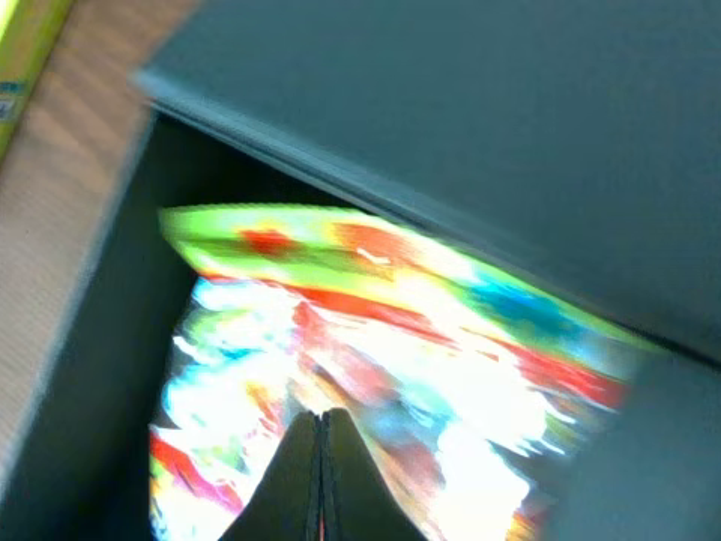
Question: The point at column 535, row 226 is how far from the camera (cm)?
Answer: 9.6

Question: Under 5.8 centimetres from the camera, the point at column 125, row 277?
Answer: no

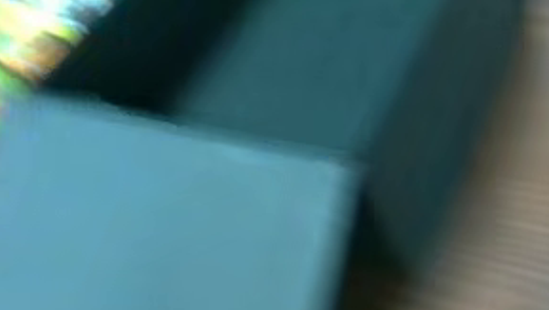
Question: The point at column 306, row 238 is how far from the camera (cm)?
Answer: 19.3

Question: Under 40 centimetres from the camera, the point at column 546, row 231?
Answer: yes

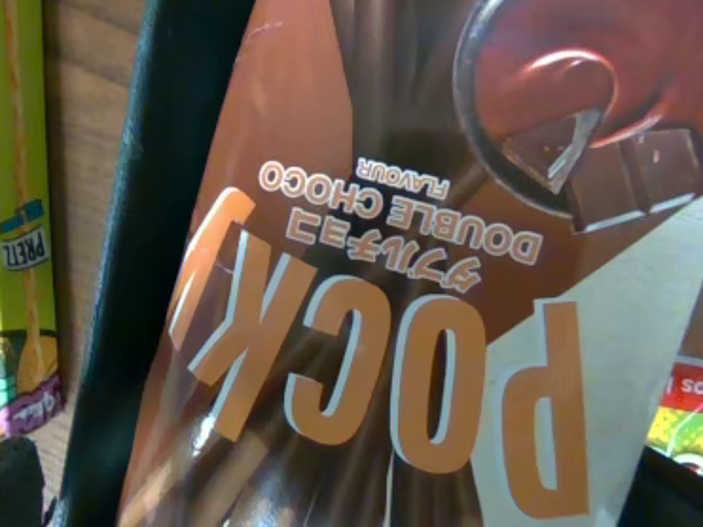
Question: The point at column 65, row 302 is how far from the camera (cm)?
Answer: 18.8

Question: Under 29 centimetres from the camera, the point at column 686, row 364?
Answer: yes

